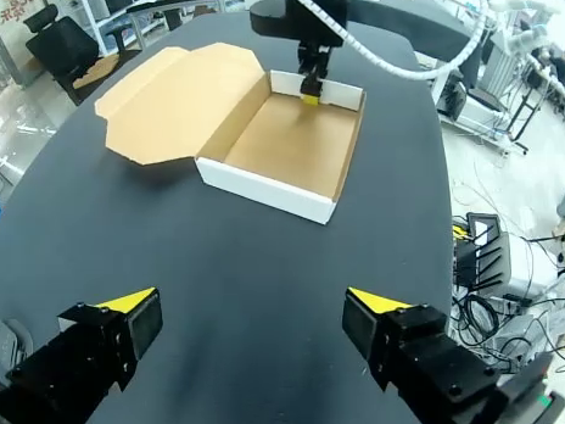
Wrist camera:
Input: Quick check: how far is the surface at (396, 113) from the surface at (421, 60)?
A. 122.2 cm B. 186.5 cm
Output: B
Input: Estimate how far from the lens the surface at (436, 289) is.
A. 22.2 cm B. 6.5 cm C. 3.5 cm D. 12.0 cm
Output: A
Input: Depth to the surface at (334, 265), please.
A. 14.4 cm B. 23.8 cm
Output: B
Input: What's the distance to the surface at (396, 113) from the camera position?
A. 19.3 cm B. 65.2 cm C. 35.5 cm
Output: C
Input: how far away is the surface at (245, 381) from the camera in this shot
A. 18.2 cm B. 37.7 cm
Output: A
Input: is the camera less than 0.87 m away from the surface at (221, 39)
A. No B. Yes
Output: B
